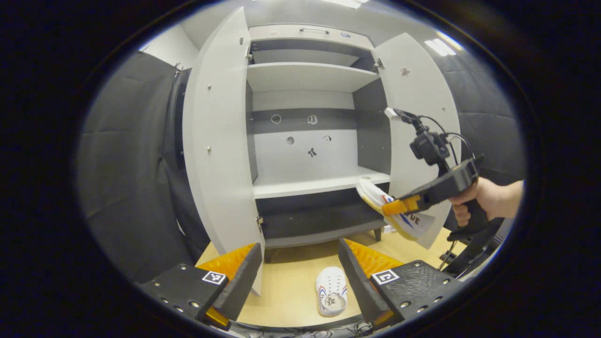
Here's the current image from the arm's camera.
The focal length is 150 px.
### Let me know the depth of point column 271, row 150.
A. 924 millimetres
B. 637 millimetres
B.

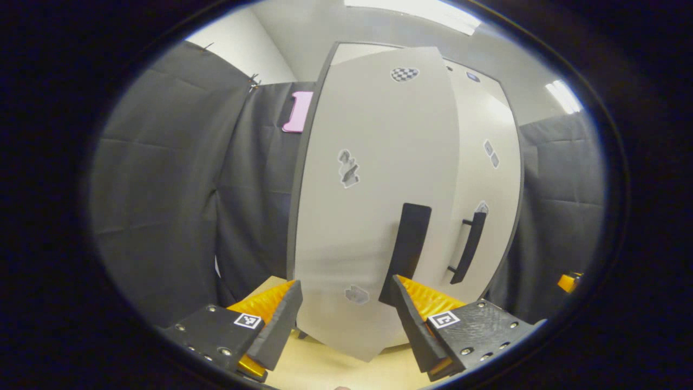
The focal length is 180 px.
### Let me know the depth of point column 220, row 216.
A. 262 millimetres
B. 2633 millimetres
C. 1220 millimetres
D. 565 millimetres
D.

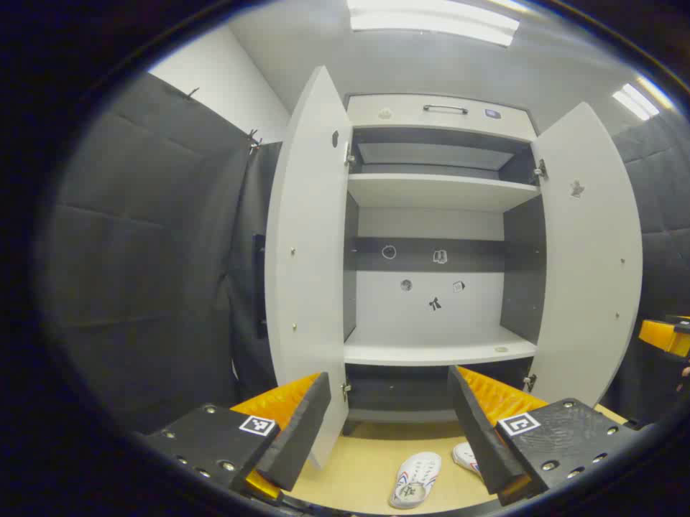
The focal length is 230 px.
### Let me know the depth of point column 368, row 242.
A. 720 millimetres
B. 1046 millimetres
A.

